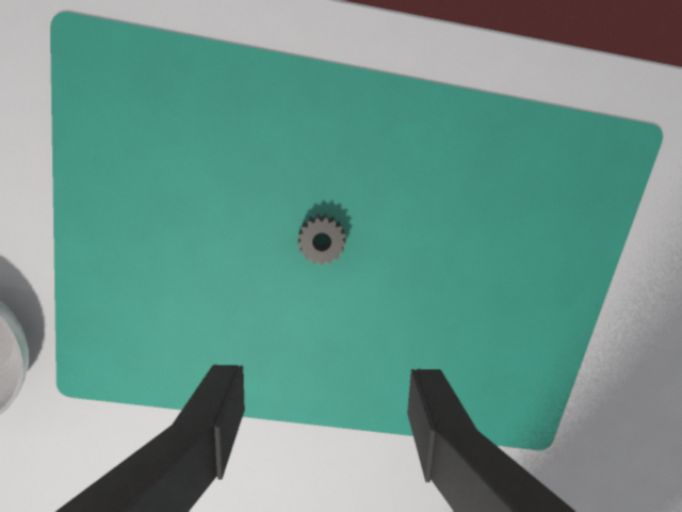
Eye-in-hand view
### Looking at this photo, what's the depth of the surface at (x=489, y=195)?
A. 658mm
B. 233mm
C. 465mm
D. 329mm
D. 329mm

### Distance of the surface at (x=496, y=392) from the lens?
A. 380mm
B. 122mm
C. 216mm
A. 380mm

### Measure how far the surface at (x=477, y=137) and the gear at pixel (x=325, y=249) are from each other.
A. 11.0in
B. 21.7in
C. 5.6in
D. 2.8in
C. 5.6in

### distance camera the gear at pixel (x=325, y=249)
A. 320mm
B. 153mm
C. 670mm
A. 320mm

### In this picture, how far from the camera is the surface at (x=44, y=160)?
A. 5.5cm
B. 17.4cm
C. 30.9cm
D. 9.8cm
C. 30.9cm

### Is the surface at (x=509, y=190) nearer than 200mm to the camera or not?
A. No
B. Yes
A. No

